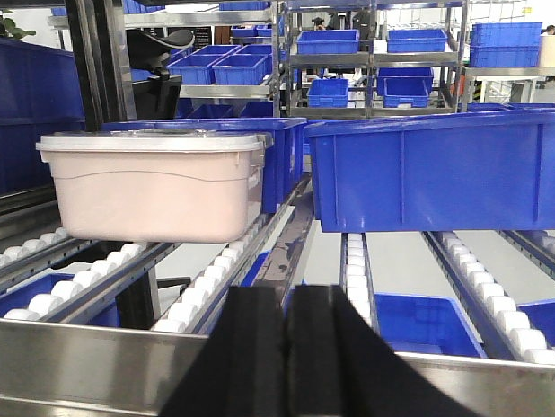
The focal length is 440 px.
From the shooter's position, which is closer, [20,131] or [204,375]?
[204,375]

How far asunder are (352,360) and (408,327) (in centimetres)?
114.0

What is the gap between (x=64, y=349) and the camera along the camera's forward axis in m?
0.355

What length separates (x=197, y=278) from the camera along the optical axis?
50.5 centimetres

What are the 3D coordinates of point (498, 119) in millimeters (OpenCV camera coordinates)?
(305, -123, 613)

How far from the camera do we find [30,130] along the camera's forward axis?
1038 mm

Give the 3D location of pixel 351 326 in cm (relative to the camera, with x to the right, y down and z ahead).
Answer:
(1.6, 2.5, 9.6)

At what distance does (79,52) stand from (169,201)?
61.0 centimetres

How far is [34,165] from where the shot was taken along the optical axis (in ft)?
3.472

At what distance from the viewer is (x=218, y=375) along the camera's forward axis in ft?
0.266

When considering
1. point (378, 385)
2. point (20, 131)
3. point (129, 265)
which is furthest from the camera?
point (20, 131)

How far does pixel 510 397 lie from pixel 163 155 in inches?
18.39

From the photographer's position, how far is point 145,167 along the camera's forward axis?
23.73 inches

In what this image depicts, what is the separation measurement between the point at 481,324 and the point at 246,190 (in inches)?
13.31

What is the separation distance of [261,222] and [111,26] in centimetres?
64.1

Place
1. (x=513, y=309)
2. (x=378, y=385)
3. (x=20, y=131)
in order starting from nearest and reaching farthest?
(x=378, y=385), (x=513, y=309), (x=20, y=131)

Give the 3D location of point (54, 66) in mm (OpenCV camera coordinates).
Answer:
(-552, -353, 1100)

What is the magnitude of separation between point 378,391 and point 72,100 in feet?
4.216

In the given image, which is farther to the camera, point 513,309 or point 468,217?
point 468,217

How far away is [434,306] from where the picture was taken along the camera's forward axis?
3.521 feet

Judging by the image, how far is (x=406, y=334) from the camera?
120.2 centimetres

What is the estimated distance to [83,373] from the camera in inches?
13.64

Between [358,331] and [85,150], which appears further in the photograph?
[85,150]
